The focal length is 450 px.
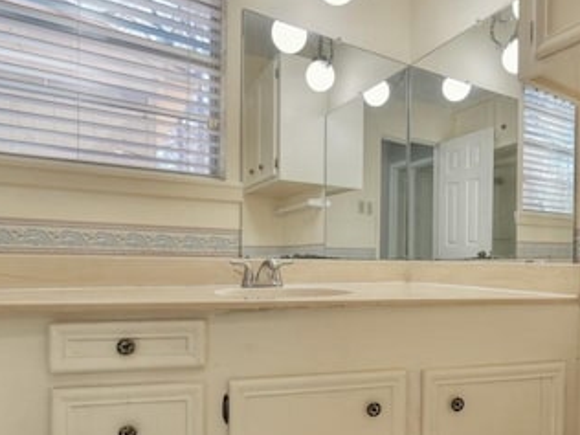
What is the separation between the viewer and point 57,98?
4.82 ft

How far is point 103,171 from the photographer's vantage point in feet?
4.73

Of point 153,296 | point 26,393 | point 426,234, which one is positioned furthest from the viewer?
point 426,234

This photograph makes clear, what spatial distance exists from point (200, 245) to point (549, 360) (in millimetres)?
1127

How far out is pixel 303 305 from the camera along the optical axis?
3.37 ft

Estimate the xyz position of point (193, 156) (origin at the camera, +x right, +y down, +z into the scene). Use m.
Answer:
(-0.31, -0.19, 1.60)

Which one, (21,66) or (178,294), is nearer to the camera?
(178,294)

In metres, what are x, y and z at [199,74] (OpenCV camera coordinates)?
(-0.30, -0.47, 1.64)

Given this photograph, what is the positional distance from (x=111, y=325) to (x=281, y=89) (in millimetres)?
1102

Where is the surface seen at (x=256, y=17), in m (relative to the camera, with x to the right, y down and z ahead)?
(-0.11, -0.70, 1.74)

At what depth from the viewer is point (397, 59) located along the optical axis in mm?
2019

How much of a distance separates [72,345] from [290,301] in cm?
46

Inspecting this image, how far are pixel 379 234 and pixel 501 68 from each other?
75cm

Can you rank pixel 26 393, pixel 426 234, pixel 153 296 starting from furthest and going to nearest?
pixel 426 234
pixel 153 296
pixel 26 393

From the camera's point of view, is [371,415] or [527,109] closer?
[371,415]

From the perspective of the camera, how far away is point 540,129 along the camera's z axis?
1432 mm

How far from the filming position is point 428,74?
6.29ft

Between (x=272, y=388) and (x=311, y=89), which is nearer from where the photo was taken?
(x=272, y=388)

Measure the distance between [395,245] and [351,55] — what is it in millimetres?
803

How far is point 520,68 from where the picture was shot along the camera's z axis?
1149 millimetres

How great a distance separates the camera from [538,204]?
55.0 inches

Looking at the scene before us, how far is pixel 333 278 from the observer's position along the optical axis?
1.61 m

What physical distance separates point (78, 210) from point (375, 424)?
106 cm
